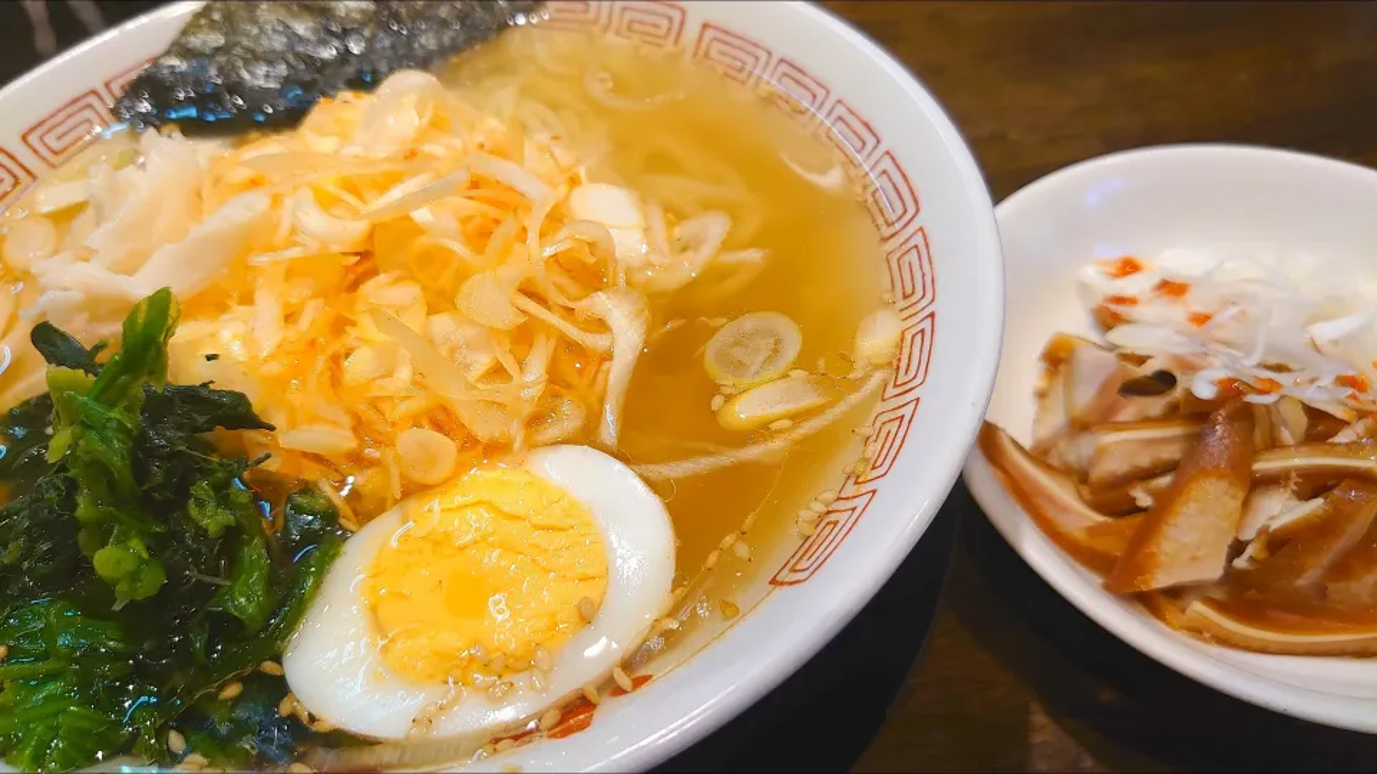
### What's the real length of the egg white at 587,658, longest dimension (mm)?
around 54 millimeters

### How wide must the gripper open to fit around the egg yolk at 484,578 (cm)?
around 3.3 centimeters

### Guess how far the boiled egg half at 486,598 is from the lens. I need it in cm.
around 14.3 centimeters

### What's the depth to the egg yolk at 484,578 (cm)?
around 14.4 centimeters

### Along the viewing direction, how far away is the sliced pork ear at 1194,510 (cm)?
around 16.0 centimeters

